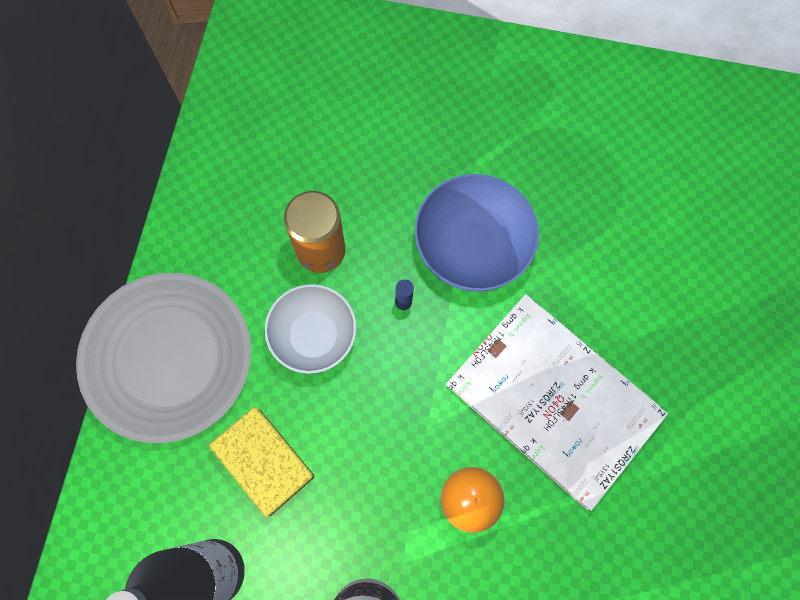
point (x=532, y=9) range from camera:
101.7 centimetres
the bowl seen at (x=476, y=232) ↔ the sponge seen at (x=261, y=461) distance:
40.4 centimetres
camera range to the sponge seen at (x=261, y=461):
84.9 centimetres
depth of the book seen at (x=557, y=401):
88.8 centimetres
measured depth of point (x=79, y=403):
133.5 centimetres
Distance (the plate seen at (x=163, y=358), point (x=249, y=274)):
15.2 centimetres
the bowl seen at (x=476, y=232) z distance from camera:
95.9 centimetres
